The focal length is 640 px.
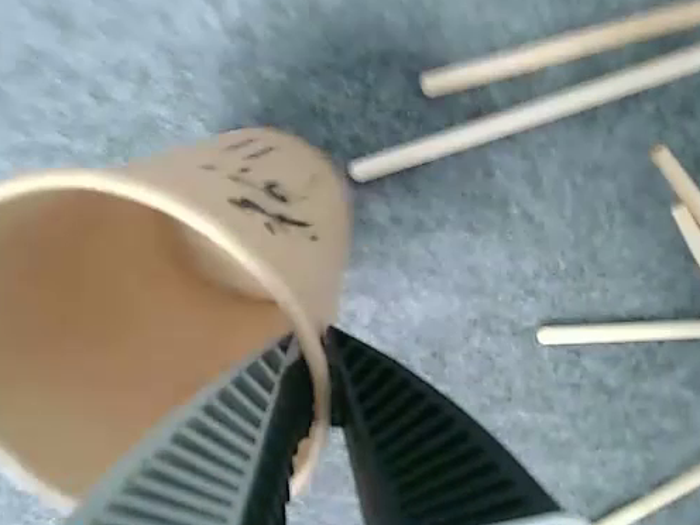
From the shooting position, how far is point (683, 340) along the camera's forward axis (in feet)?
0.68

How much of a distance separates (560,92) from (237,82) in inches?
3.73

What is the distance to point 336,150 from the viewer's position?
0.638ft

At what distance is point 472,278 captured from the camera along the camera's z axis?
0.20m

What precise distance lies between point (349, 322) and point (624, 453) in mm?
108

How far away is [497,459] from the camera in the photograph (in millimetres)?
92

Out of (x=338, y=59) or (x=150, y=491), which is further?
(x=338, y=59)

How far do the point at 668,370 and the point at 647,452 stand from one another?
32 mm

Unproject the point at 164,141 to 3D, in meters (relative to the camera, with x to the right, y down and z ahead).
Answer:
(-0.056, -0.037, 0.198)

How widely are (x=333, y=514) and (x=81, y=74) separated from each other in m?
0.17

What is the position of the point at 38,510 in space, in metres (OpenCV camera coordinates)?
(-0.117, 0.093, 0.244)

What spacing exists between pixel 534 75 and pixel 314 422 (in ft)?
0.40

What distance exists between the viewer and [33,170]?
0.676 feet

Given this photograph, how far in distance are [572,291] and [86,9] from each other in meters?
0.17

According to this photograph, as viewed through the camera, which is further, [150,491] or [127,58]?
[127,58]

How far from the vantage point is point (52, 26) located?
19.2 cm

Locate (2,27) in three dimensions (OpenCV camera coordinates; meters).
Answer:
(-0.102, -0.069, 0.194)

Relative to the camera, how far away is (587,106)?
0.19 m

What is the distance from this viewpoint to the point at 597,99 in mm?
185

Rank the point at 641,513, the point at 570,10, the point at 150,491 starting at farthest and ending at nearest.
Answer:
the point at 641,513 > the point at 570,10 > the point at 150,491

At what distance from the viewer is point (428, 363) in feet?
0.70

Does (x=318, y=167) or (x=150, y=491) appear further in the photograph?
(x=318, y=167)

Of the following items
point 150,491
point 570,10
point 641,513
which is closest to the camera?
point 150,491
